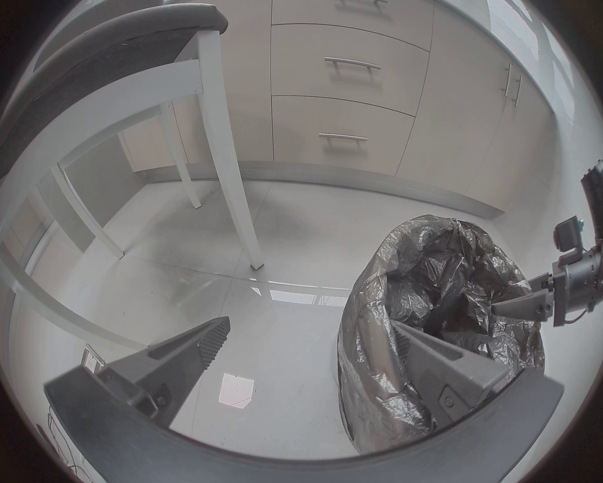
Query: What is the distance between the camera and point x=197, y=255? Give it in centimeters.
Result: About 40.2 centimeters
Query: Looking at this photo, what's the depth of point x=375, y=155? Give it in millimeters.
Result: About 494 millimeters
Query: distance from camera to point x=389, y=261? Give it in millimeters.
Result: About 104 millimeters
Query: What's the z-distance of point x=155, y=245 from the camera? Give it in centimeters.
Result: About 41.5 centimeters
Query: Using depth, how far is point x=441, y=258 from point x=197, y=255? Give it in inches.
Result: About 20.6 inches
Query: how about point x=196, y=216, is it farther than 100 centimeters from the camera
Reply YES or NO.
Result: NO
